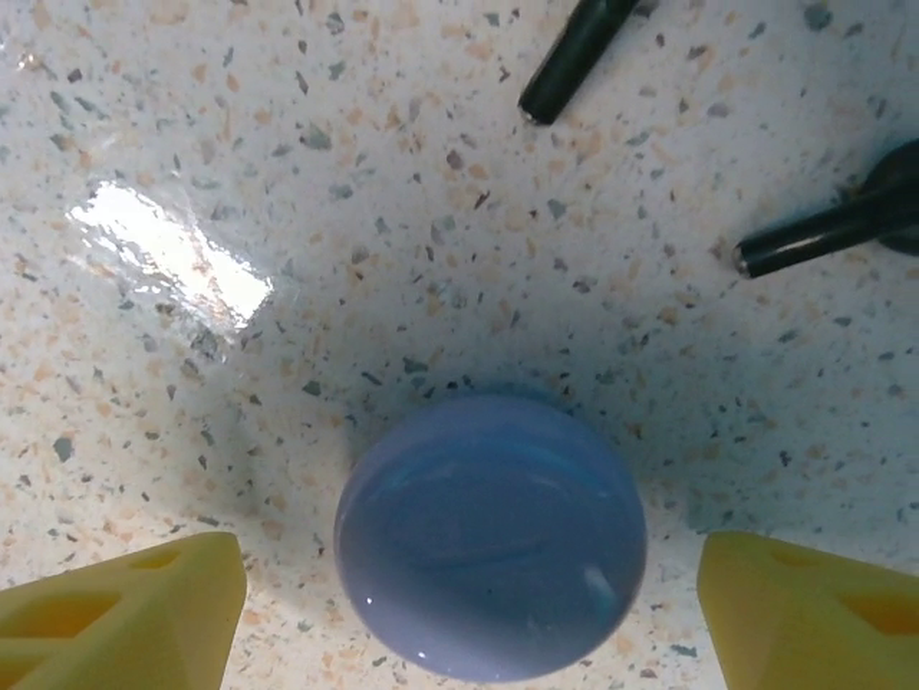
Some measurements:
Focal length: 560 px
Q1. What's the left-right separation from the fingertips to the lavender case seen at 488,554?
A1. Close to 0.3 cm to the right.

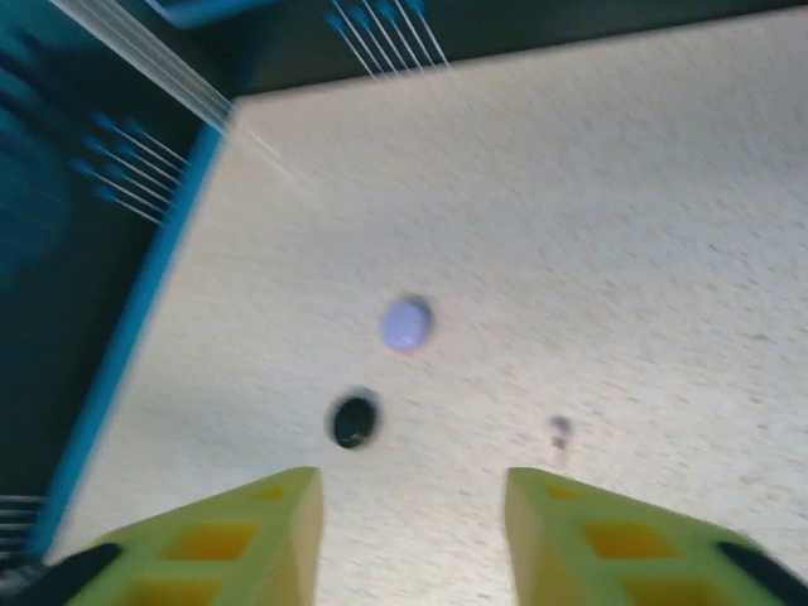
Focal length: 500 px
Q2. What's the left-right separation from the fingertips to the round lavender case seen at 407,323?
A2. Close to 0.2 cm to the left.

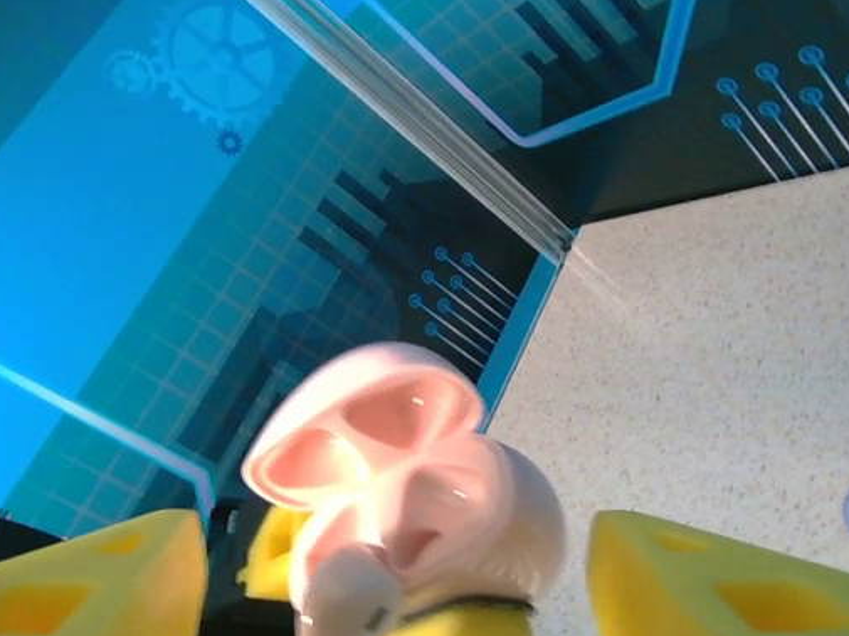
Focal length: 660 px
Q3. What's the left-right separation from the fingertips to the case seen at 478,519?
A3. Close to 1.3 cm to the right.

